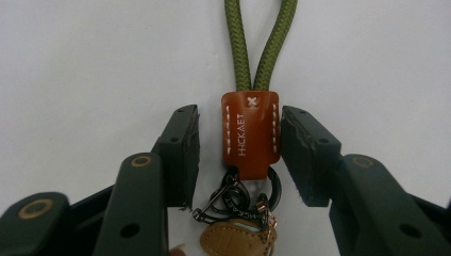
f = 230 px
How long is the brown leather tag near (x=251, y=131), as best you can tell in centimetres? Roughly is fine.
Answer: 4
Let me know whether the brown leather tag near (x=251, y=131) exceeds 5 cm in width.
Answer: Nope
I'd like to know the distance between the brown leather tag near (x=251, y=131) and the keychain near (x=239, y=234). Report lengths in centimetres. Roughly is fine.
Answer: 5
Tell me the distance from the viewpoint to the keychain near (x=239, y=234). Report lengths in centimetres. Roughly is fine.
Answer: 10
